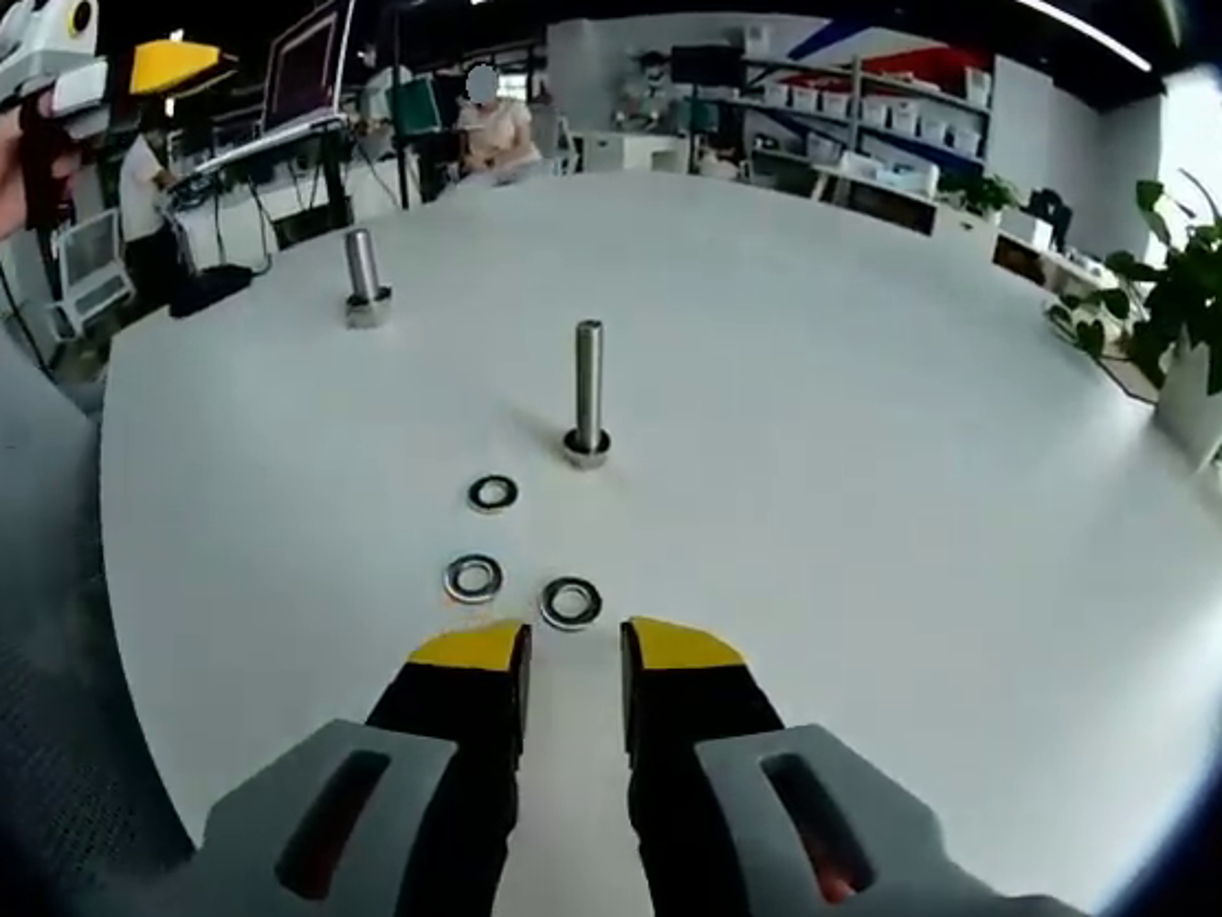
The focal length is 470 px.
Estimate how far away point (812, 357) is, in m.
0.27
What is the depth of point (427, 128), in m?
1.59
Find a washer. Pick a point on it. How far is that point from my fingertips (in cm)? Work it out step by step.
Where the fingertips would meet: at (599, 607), depth ~ 12.8 cm
Washer: at (561, 586), depth ~ 14.4 cm
Ahead = object depth - fingertip depth = 14.4 - 12.8 = 1.6 cm
Right of the fingertips ~ -1.1 cm
Down from the fingertips ~ -0.1 cm
Distance = sqrt(ahead**2 + right**2 + down**2) = sqrt(1.6**2 + (-1.1)**2 + (-0.1)**2) = 1.9 cm
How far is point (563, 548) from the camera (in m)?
0.16
